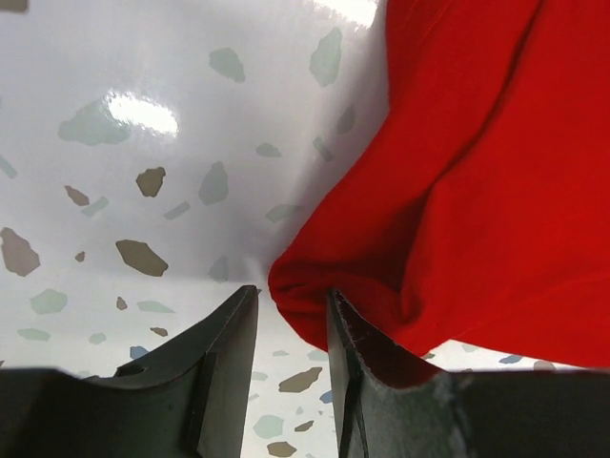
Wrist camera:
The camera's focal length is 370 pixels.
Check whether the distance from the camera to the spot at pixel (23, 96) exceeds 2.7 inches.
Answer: yes
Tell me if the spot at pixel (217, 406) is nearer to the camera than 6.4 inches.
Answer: yes
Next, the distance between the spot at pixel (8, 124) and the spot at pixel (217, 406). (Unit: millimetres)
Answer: In the real scene, the spot at pixel (8, 124) and the spot at pixel (217, 406) are separated by 106 millimetres, point to point.
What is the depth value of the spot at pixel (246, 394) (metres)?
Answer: Measured from the camera, the spot at pixel (246, 394) is 0.12 metres away.
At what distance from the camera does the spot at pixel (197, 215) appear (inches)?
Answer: In this image, the depth of the spot at pixel (197, 215) is roughly 5 inches.
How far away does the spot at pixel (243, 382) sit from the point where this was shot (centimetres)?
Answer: The range from the camera to the spot at pixel (243, 382) is 11 centimetres.
